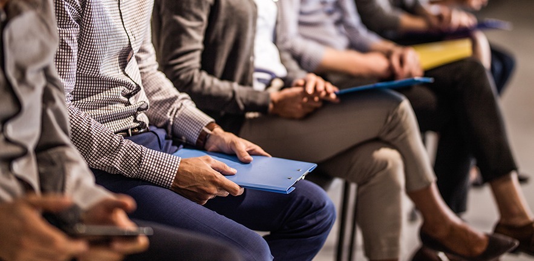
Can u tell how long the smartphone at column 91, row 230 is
0.15 m or so.
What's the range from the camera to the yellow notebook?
It's 2.38 m away.
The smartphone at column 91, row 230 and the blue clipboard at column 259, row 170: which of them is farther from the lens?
I think the blue clipboard.
